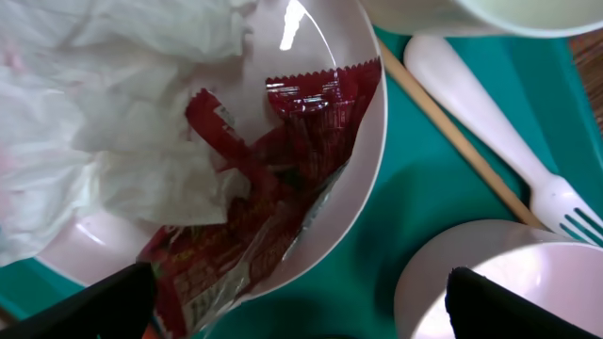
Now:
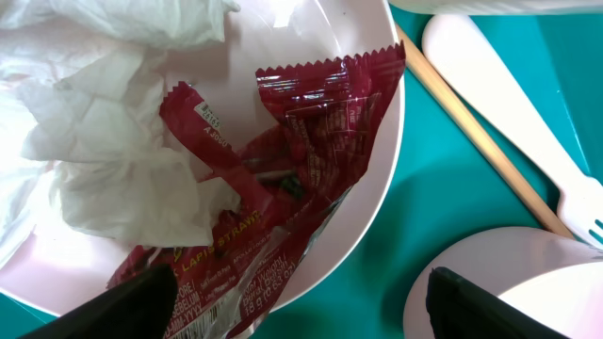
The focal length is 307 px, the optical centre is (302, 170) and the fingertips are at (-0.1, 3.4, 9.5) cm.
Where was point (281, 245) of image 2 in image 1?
[285, 224]
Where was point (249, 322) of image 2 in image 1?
[256, 282]
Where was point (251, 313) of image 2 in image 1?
[258, 276]
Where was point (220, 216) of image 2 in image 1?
[232, 202]
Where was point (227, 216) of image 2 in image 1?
[238, 203]
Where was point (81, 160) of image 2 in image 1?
[121, 150]
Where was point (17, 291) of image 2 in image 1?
[60, 265]
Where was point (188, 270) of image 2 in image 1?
[204, 249]
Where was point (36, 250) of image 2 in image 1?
[77, 229]
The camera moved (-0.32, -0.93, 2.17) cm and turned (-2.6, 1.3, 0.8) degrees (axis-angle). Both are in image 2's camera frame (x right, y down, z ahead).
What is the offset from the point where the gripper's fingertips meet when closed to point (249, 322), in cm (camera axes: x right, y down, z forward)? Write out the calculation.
Same point in image 1: (256, 282)
Lens distortion: small
Corrected for the turn = (256, 282) rotated by (2.6, -1.3, -0.8) degrees = (251, 267)
Parallax in y = 267 - 322 = -55 px
Pixels from centre = 267 - 170 = 97 px
Depth = (focal length × move down - pixels from centre × move ahead) / parallax = (307 × (-0.93) - 97 × 2.17) / (-55) = (-285.51 - 210.49) / (-55) = -496 / (-55) = 9.0 cm
Right of the camera = (x - centre x) × depth / focal length = (249 - 302) × 9.0 / 307 = -1.6 cm
Down from the camera = (y - centre y) × depth / focal length = (322 - 170) × 9.0 / 307 = 4.5 cm
From the fingertips = (right, down, depth) - fingertips = (-1.6, 4.5, 9.0) - (-0.1, 3.4, 9.5) = (-1.5, 1.1, -0.5) cm
Between the fingers? yes
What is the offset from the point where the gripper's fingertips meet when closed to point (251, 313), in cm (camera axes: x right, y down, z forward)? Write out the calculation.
Same point in image 1: (258, 276)
Lens distortion: small
Corrected for the turn = (258, 276) rotated by (2.6, -1.3, -0.8) degrees = (253, 262)
Parallax in y = 262 - 313 = -51 px
Pixels from centre = 262 - 170 = 92 px
Depth = (focal length × move down - pixels from centre × move ahead) / parallax = (307 × (-0.93) - 92 × 2.17) / (-51) = (-285.51 - 199.64) / (-51) = -485.15 / (-51) = 9.5 cm
Right of the camera = (x - centre x) × depth / focal length = (251 - 302) × 9.5 / 307 = -1.6 cm
Down from the camera = (y - centre y) × depth / focal length = (313 - 170) × 9.5 / 307 = 4.4 cm
From the fingertips = (right, down, depth) - fingertips = (-1.6, 4.4, 9.5) - (-0.1, 3.4, 9.5) = (-1.5, 1.0, 0.0) cm
Between the fingers? maybe
